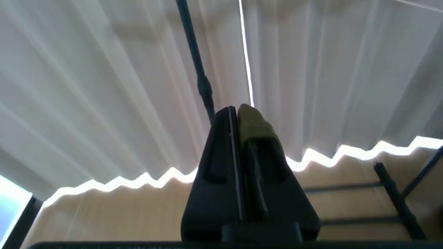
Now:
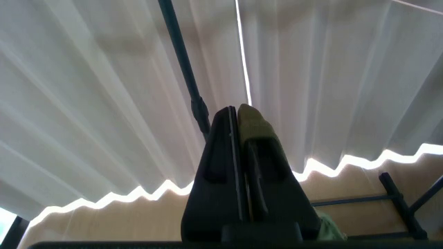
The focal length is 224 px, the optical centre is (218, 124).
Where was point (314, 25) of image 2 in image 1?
[310, 17]
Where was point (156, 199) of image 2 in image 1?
[161, 187]
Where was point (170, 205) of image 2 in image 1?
[174, 192]
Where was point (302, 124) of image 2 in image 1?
[300, 112]
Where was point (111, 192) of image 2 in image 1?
[119, 176]
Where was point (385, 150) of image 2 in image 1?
[380, 141]
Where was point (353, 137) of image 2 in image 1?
[348, 127]
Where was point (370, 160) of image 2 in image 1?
[365, 149]
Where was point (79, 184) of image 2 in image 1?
[89, 168]
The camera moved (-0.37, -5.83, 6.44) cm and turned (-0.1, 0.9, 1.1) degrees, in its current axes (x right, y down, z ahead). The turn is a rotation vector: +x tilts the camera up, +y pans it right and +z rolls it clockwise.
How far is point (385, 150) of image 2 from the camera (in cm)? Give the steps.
Match in image 1: (380, 141)
Lens distortion: small
With the camera's turn undone = (380, 141) rotated by (0.1, -0.9, -1.1) degrees = (375, 137)
Disparity in y = 137 − 150 = -13 px
Pixels from centre = 137 − 124 = 13 px
Depth = (focal length × move down − pixels from centre × move ahead) ÷ disparity = (224 × (-5.83) − 13 × 6.44) ÷ (-13) = (-1305.92 − 83.72) ÷ (-13) = -1389.64 ÷ (-13) = 106.9 cm
